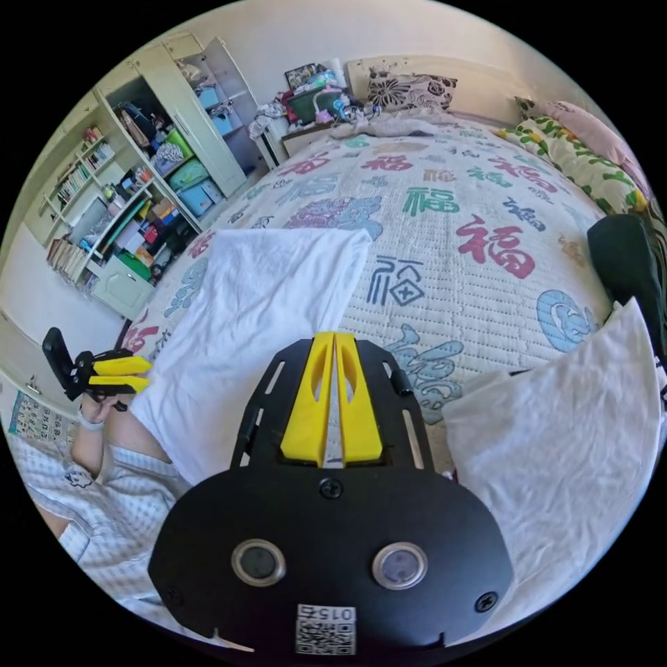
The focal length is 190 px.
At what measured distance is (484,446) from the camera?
3.03 inches

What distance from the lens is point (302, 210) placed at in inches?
14.22

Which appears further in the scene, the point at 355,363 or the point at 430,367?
the point at 430,367

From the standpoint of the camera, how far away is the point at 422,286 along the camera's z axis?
0.212 metres

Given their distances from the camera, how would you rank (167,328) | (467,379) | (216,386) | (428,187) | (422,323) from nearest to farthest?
1. (467,379)
2. (422,323)
3. (216,386)
4. (428,187)
5. (167,328)

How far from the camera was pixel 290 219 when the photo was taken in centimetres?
35.8

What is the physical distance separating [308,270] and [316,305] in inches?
2.46

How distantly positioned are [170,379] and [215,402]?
4.30 inches

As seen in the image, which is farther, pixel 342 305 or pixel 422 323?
pixel 342 305

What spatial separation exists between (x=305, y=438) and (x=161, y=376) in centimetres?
34.2

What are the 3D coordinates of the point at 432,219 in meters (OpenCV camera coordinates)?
(0.155, -0.188, 0.251)

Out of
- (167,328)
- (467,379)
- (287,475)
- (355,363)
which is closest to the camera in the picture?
(287,475)

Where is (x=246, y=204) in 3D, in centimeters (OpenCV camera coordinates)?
(-28.6, -43.8, 51.4)

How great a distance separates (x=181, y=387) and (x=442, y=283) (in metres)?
0.385

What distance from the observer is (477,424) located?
86 millimetres

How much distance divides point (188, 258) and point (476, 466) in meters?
0.738

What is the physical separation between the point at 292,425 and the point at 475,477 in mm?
103

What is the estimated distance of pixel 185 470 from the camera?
18.2cm

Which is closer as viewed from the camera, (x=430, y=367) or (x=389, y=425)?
(x=389, y=425)

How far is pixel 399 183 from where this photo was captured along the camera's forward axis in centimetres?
32.3

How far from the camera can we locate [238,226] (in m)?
0.437

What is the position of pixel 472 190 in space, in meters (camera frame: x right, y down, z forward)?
(0.271, -0.290, 0.258)

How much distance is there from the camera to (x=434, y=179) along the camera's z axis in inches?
11.92
